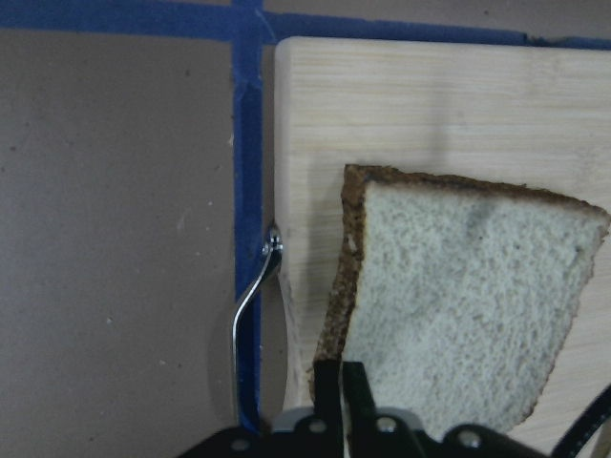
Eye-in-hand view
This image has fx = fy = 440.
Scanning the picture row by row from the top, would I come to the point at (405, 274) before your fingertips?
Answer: yes
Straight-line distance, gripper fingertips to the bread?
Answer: 61 mm
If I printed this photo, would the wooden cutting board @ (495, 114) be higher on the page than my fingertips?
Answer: yes
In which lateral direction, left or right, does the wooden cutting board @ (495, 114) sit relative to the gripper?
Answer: right
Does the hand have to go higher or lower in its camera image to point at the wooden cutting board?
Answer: up
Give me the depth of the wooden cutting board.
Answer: 157 mm
